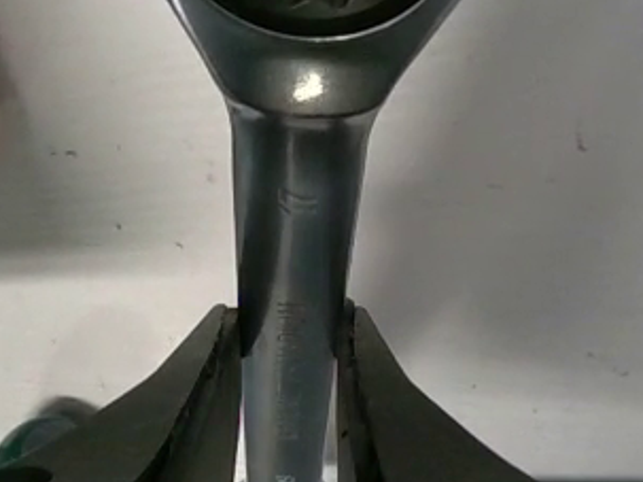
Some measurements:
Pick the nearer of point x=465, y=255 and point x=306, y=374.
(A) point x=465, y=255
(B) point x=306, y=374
(B) point x=306, y=374

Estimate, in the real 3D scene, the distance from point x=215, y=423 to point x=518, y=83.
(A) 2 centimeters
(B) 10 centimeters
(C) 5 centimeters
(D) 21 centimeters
(B) 10 centimeters

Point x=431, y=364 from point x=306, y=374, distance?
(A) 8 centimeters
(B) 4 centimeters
(A) 8 centimeters

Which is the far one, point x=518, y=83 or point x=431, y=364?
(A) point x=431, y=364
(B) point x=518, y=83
(A) point x=431, y=364

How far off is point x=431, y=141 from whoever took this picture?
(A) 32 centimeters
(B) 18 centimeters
(B) 18 centimeters

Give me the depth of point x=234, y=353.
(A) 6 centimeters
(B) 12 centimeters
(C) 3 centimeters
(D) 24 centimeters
(B) 12 centimeters

